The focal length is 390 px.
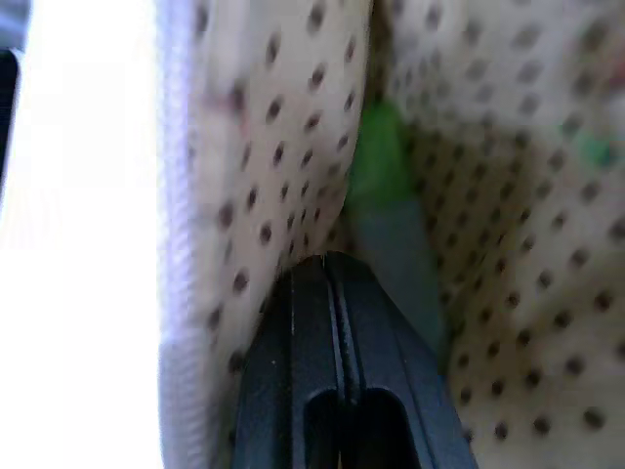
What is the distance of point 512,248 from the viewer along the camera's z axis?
0.090 m

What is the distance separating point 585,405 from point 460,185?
0.204ft

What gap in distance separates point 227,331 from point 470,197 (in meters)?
0.079

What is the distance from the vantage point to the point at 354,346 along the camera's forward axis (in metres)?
0.062

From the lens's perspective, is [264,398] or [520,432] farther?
[520,432]

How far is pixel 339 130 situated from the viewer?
8.6 centimetres

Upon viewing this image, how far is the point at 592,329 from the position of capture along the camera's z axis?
0.067 m

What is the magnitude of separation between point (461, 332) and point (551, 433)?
0.034 metres

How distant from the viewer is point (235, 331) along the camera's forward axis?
0.211 feet

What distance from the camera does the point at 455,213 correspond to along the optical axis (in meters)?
0.114

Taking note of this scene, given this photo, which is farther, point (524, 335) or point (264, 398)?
point (524, 335)

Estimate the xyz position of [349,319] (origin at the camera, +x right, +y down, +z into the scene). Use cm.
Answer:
(0.7, 1.5, 6.6)

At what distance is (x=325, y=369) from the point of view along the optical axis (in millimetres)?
59

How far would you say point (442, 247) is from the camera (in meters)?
0.120

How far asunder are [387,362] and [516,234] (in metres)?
0.052

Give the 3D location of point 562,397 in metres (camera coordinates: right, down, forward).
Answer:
(0.048, 0.031, 0.072)
